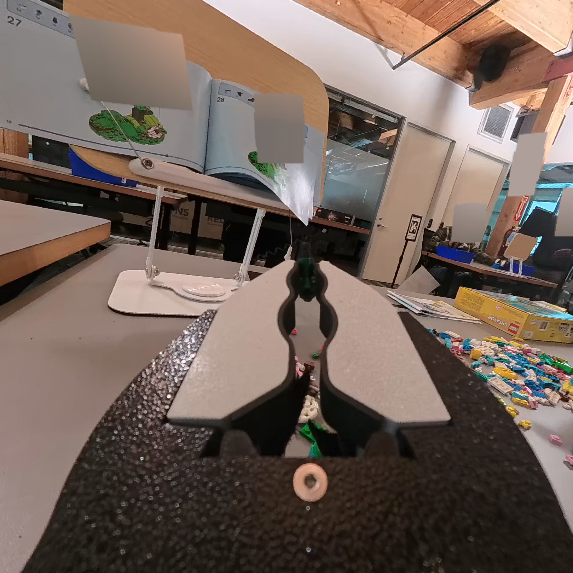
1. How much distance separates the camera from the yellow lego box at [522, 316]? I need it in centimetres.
59.2 cm.
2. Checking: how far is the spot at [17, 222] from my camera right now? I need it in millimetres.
437 mm.
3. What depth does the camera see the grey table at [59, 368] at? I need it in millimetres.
235 mm.
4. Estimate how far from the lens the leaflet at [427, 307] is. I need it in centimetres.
67.0 cm.
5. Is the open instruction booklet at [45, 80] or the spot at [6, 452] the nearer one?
The spot at [6, 452].
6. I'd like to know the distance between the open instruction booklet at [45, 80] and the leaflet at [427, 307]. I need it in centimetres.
73.3 cm.
